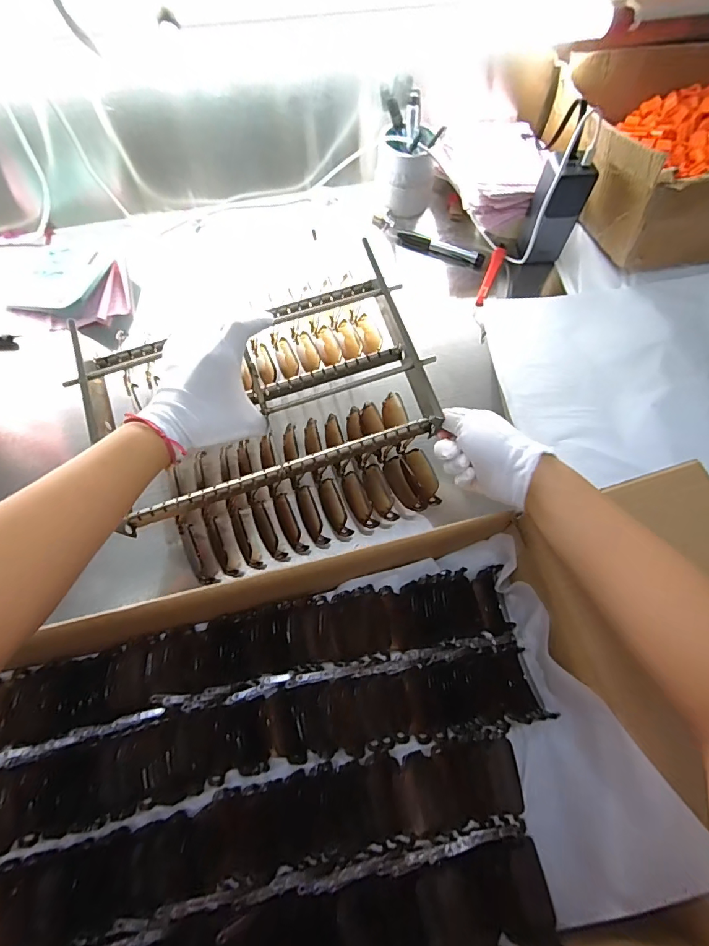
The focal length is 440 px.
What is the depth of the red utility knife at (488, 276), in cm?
63.7
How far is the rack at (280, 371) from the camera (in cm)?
45.2
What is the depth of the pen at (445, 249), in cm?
65.7
